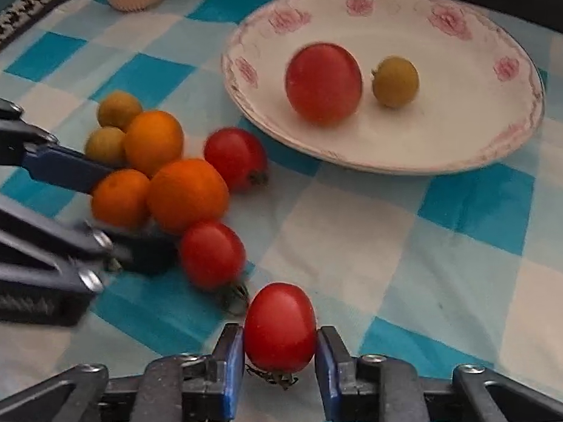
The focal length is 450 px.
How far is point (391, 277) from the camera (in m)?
0.20
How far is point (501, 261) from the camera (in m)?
0.19
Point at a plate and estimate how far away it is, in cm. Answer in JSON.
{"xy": [478, 107], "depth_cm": 24.0}
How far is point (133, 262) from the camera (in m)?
0.17
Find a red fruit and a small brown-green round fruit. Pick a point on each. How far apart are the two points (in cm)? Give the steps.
Red fruit: at (323, 82), depth ≈ 21.7 cm
Small brown-green round fruit: at (394, 79), depth ≈ 23.2 cm
Gap across the image ≈ 4.2 cm
Depth gap = 23.2 - 21.7 = 1.5 cm
Straight-line distance = √(gap across the image² + depth gap²) = √(4.2² + 1.5²) = 4.5 cm
